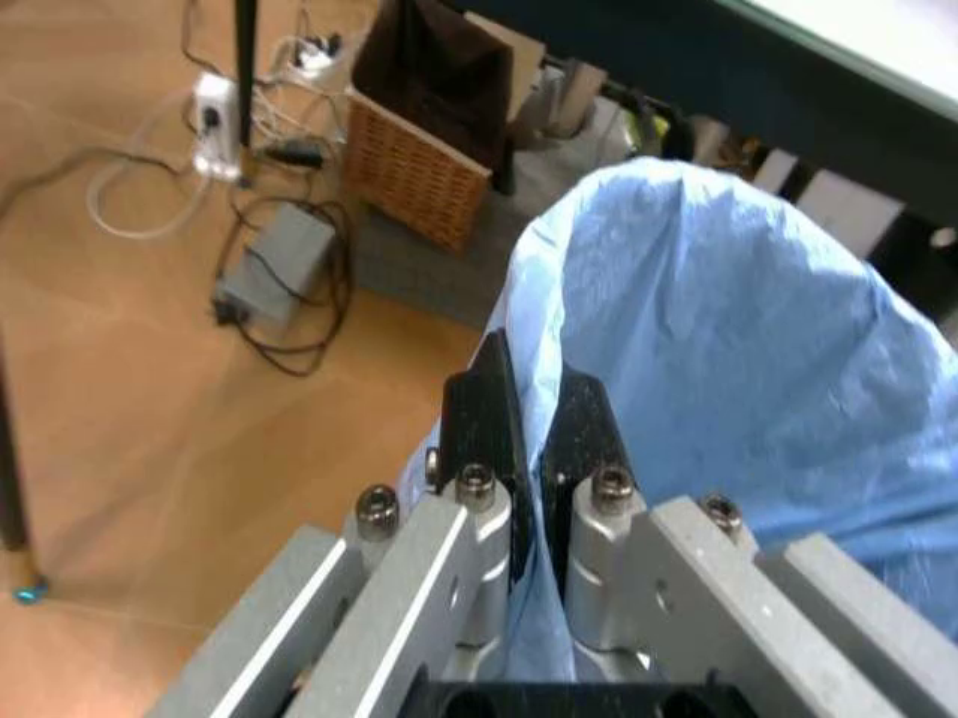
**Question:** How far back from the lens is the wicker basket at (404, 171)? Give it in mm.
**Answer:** Roughly 978 millimetres from the viewpoint.

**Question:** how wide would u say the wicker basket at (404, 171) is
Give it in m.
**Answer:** Maybe 0.171 metres.

